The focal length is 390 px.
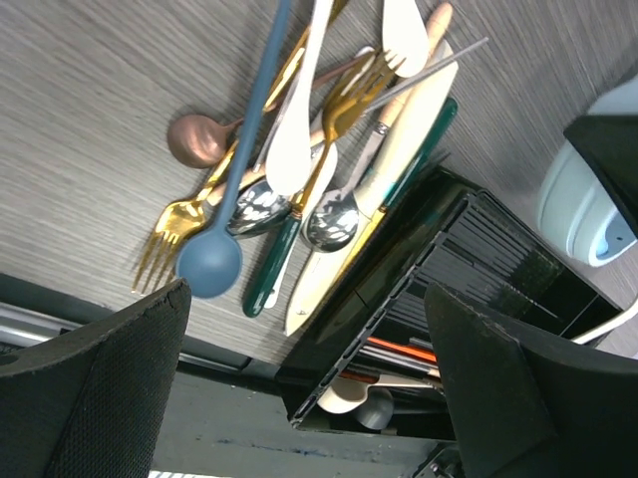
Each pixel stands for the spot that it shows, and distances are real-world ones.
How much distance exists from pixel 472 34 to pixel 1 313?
0.327 meters

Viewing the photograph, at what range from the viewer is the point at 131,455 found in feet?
0.324

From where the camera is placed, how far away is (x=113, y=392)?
0.295ft

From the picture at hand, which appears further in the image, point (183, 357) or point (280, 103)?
point (183, 357)

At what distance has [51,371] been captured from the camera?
0.069m

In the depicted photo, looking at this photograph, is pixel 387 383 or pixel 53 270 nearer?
pixel 53 270

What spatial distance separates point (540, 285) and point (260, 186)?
1.104 ft

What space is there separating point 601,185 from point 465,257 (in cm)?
14.2

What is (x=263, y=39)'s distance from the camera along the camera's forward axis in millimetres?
197

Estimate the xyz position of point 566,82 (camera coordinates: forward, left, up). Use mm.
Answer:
(294, -187, 121)

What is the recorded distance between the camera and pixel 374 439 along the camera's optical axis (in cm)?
44.9

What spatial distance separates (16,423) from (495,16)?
0.968ft

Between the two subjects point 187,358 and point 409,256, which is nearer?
point 409,256

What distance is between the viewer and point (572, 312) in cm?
40.5

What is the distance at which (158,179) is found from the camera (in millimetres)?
211

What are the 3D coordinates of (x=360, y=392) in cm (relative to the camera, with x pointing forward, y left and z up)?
(31.0, -3.2, -12.1)

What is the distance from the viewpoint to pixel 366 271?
0.946 feet

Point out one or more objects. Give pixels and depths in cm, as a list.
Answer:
- blue spoon (209, 264): 23.7 cm
- gold fork (164, 234): 22.5 cm
